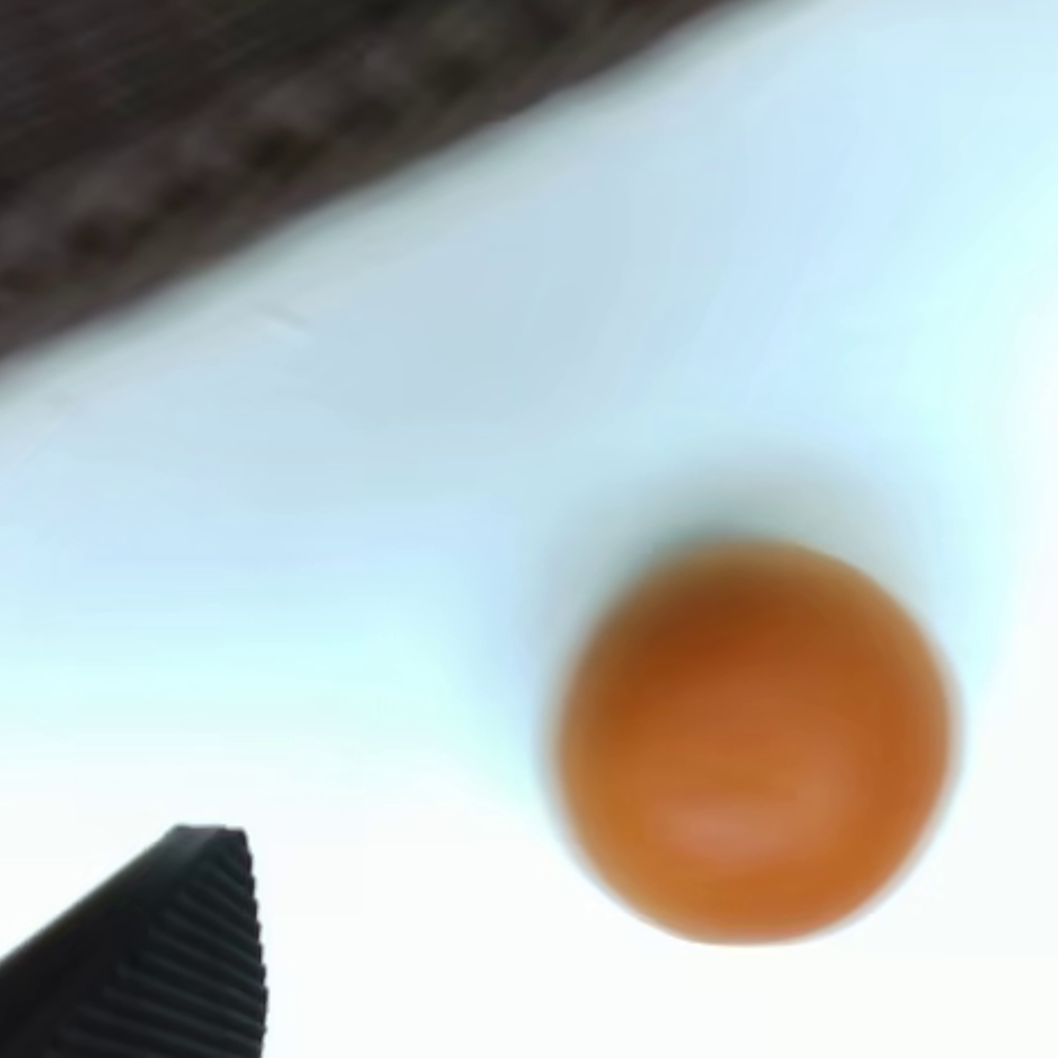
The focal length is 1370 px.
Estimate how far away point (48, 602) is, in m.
0.244
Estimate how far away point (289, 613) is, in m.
0.242
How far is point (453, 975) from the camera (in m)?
0.244
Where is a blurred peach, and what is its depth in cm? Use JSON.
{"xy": [752, 739], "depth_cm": 22.0}
